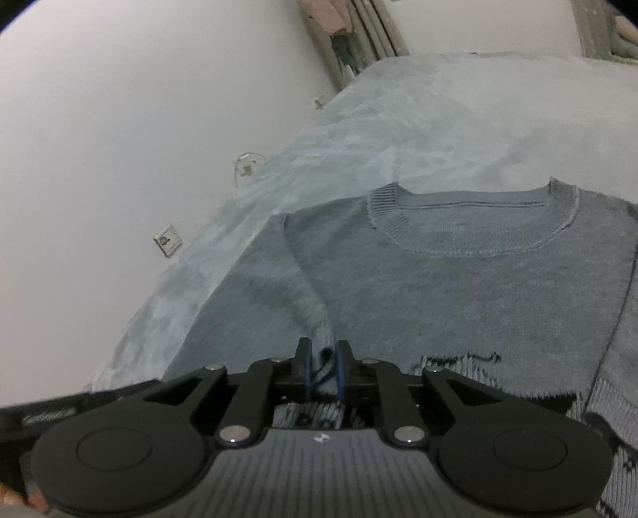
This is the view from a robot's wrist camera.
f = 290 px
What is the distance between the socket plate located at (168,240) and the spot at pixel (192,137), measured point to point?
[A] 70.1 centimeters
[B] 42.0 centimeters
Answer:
B
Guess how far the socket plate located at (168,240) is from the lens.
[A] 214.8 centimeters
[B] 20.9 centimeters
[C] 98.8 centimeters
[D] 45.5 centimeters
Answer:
C
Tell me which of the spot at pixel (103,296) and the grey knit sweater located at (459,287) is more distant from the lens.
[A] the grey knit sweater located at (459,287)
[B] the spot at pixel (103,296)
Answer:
B
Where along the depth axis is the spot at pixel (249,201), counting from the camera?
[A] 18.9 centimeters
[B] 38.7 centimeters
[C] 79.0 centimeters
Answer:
B
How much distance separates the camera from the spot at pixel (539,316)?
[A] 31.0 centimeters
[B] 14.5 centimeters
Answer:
B
